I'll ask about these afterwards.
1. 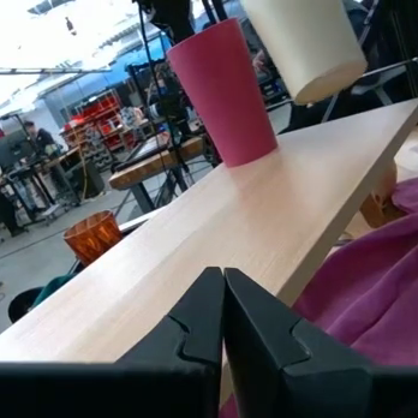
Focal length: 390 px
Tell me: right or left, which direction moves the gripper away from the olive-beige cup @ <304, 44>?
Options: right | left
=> left
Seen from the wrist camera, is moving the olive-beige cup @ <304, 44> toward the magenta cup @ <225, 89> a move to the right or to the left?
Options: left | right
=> left
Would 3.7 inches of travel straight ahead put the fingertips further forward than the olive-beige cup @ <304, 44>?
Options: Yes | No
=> No
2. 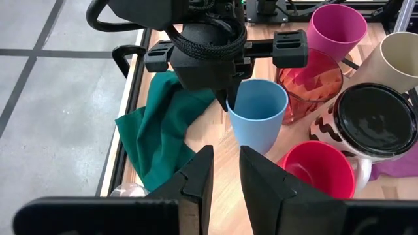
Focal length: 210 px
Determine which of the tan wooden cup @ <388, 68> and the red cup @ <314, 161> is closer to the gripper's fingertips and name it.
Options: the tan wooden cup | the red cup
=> the red cup
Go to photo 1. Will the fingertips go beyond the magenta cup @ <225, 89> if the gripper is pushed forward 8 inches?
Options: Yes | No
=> No
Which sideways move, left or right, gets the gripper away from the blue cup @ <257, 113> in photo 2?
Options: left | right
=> left
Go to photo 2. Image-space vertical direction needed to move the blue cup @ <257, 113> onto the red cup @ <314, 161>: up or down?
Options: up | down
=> down
